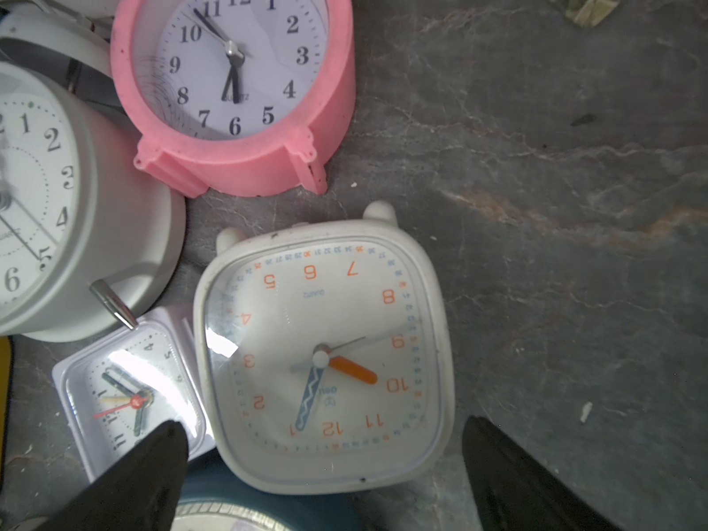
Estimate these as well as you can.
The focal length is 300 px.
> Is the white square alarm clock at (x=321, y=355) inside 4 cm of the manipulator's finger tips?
Yes
